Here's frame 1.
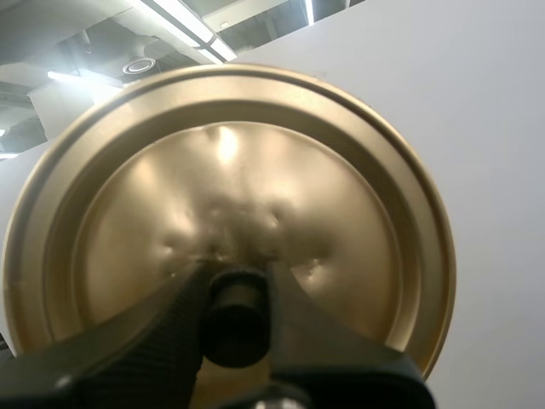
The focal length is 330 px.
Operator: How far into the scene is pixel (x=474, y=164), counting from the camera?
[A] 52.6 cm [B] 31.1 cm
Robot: B
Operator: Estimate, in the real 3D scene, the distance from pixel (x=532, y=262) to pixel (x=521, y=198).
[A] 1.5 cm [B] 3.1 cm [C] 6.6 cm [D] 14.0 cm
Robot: C
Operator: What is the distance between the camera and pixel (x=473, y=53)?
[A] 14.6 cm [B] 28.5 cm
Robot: B
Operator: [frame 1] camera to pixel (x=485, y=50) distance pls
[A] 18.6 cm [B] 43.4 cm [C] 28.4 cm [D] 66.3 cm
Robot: C
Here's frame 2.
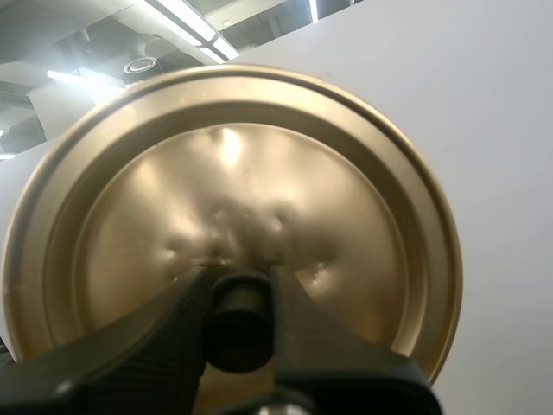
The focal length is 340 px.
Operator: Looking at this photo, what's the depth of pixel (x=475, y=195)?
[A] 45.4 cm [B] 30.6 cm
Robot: B
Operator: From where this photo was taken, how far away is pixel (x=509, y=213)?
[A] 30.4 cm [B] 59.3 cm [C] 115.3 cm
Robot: A
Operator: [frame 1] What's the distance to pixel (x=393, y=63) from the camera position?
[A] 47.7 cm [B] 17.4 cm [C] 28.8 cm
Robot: C
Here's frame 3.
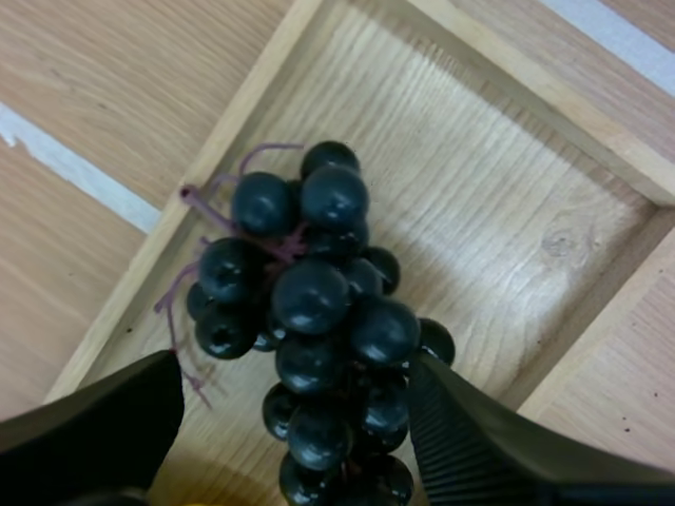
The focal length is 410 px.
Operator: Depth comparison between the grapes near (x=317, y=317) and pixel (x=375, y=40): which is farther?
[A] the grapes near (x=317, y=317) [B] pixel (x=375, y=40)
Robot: B
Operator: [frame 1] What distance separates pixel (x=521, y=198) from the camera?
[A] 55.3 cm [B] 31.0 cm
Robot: B
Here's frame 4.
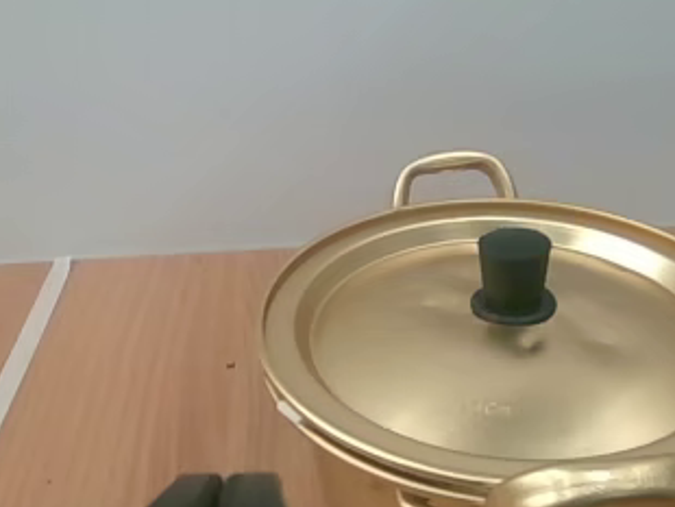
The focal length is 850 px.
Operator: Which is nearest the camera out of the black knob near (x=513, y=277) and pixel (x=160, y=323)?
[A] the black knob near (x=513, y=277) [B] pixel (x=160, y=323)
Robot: A
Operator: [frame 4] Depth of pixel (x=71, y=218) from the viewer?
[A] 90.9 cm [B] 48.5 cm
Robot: B
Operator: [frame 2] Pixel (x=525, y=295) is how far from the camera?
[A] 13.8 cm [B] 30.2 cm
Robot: B
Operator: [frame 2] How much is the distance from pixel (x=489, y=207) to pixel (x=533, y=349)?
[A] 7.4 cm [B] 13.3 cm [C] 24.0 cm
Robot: B
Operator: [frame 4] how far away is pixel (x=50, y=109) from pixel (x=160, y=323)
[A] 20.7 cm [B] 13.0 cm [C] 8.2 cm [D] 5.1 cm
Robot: B
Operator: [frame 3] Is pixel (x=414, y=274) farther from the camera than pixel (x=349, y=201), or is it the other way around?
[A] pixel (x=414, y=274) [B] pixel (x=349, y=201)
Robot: A
